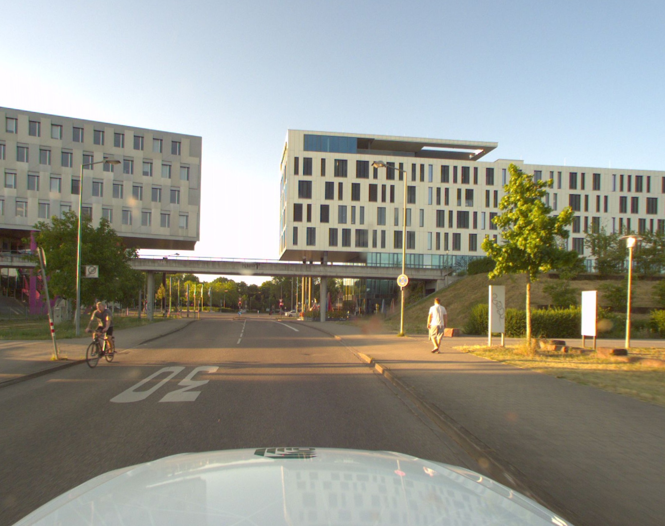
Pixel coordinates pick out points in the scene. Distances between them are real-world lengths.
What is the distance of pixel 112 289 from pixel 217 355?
48.6 ft

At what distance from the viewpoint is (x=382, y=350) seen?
13.2 meters

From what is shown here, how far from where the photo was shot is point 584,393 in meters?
6.51

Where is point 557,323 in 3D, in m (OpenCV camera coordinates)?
(10.85, 3.01, 19.83)

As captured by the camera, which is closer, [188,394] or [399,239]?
[188,394]

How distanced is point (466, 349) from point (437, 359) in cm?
273

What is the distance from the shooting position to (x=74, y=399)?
18.5 feet

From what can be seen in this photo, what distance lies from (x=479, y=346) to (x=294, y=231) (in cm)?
4473

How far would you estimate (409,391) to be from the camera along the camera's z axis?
257 inches

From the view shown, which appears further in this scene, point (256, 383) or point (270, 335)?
point (270, 335)

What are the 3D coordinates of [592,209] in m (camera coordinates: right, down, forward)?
(40.72, -8.00, 67.62)

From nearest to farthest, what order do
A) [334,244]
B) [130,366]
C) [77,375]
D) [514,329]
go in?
[77,375] → [130,366] → [514,329] → [334,244]

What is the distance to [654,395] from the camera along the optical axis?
6.28 m

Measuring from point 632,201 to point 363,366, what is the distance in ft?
252

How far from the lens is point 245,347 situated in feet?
46.7

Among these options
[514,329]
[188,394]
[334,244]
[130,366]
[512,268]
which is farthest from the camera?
[334,244]

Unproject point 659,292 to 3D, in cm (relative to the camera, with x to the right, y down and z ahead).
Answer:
(2406, 241, 3162)

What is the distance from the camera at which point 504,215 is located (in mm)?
12825

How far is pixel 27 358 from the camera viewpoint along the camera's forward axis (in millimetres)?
9496

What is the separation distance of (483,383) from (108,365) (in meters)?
9.29

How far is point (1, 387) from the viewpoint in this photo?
21.2ft

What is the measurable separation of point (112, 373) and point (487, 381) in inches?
328

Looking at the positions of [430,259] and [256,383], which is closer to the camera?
[256,383]
